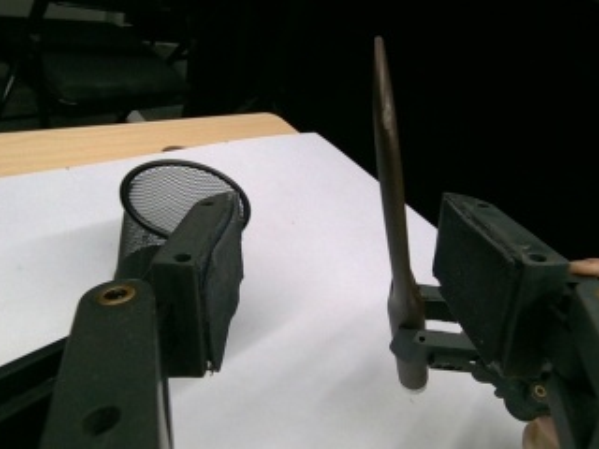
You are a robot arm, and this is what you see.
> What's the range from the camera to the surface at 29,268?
12.5 inches
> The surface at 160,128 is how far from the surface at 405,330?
18.8 inches
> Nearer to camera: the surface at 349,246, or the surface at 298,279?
The surface at 298,279
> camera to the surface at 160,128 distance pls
22.2 inches
